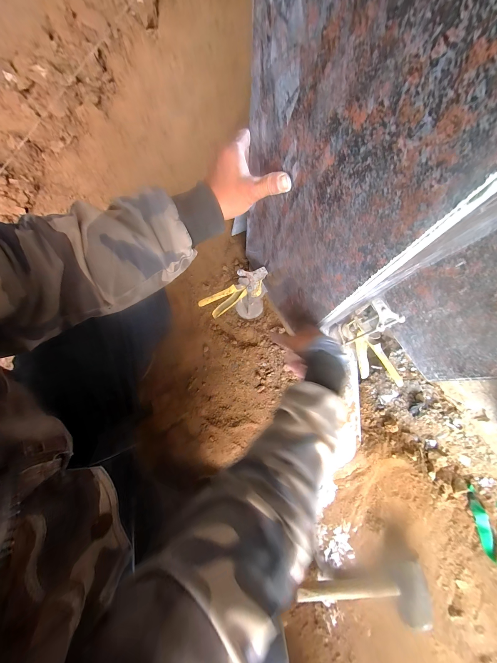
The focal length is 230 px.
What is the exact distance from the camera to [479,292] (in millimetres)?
372

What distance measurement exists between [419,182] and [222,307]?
19.07 inches

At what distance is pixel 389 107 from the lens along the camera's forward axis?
16.1 centimetres

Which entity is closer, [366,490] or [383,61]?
[383,61]

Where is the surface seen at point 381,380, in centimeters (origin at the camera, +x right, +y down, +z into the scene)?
(38.8, 14.1, 67.5)

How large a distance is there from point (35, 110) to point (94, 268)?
0.975 m

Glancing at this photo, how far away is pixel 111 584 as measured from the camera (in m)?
0.167

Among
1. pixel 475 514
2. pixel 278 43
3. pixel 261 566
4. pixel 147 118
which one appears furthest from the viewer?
pixel 147 118

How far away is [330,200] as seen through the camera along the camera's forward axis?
0.830ft

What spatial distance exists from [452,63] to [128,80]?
4.288 feet

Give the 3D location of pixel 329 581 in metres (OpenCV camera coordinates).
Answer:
(0.172, 0.534, 0.496)

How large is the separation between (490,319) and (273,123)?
440mm

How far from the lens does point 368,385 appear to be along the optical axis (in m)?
0.673

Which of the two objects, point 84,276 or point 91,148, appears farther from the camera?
point 91,148

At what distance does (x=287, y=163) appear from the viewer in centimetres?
28.8

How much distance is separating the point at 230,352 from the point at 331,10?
1.925ft

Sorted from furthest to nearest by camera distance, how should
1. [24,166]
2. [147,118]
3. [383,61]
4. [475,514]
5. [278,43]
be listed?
[147,118] > [24,166] > [475,514] > [278,43] > [383,61]

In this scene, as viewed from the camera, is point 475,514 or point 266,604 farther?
point 475,514

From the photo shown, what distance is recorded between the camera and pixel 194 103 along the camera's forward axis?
0.920 m

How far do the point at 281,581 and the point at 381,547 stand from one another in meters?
0.543

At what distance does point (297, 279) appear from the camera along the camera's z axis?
0.421 metres

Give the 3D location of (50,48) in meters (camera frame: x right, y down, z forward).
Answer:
(-0.729, -1.040, 0.855)

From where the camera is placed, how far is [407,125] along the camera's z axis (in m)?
0.156
